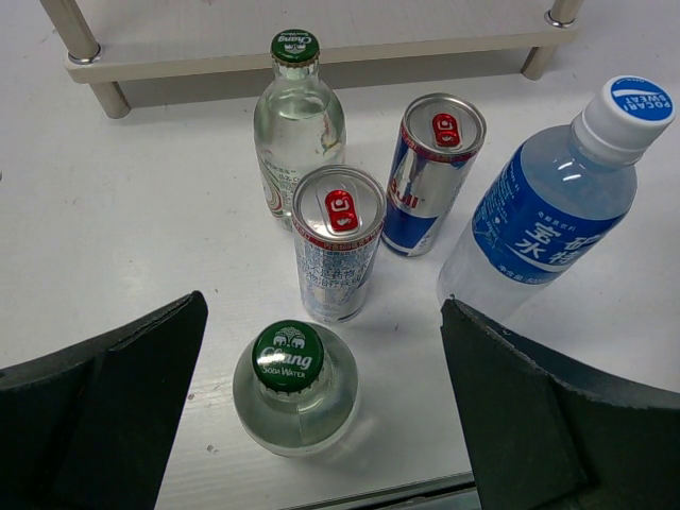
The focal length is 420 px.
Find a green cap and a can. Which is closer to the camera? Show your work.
Green cap: pixel (289, 347), depth ≈ 15.2 cm
Can: pixel (442, 132), depth ≈ 25.3 cm
Compare the depths: 15.2 < 25.3
Answer: green cap
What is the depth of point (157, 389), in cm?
11.2
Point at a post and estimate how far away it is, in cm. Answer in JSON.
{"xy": [560, 16], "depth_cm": 40.7}
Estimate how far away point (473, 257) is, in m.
0.268
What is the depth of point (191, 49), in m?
0.379
